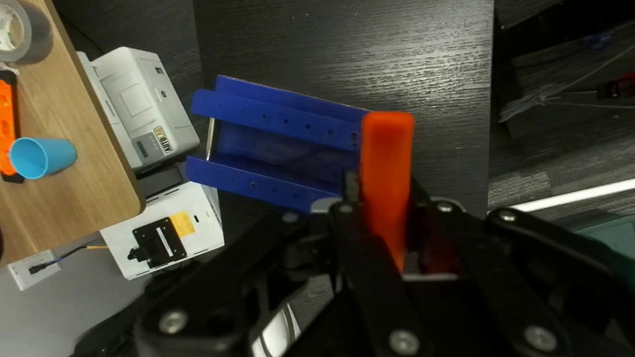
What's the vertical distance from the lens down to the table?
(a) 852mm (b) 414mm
(b) 414mm

